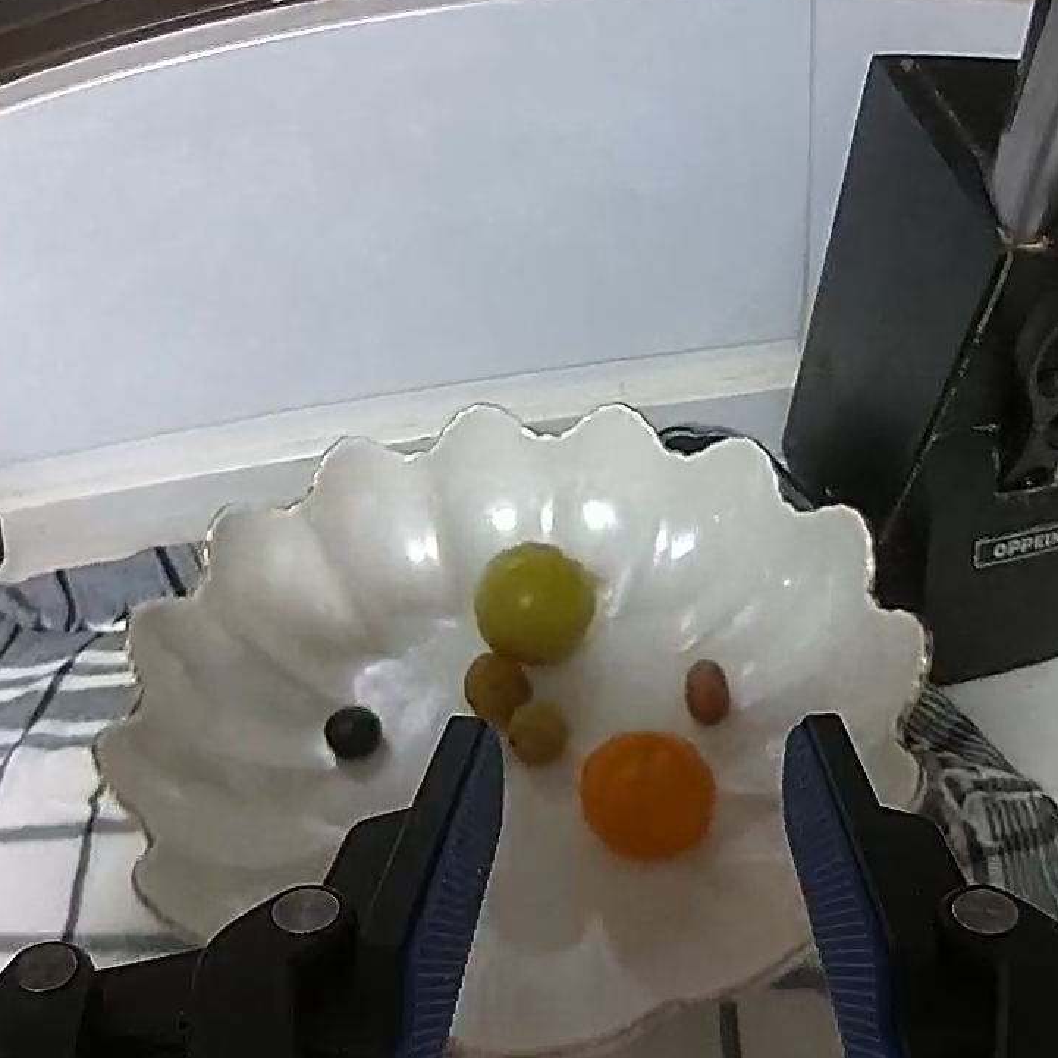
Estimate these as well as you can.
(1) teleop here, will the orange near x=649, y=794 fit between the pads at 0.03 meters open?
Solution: No.
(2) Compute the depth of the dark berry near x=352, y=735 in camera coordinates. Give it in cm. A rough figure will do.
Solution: Approx. 32 centimeters.
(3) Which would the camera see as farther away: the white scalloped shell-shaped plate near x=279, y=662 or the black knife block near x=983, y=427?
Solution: The white scalloped shell-shaped plate.
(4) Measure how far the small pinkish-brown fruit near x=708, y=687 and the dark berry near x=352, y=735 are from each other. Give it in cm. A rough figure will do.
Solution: Approx. 14 centimeters.
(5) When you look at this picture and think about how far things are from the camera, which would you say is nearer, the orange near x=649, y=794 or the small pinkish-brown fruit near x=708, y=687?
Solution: The orange.
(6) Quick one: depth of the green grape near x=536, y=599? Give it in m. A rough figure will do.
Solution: Approx. 0.35 meters.
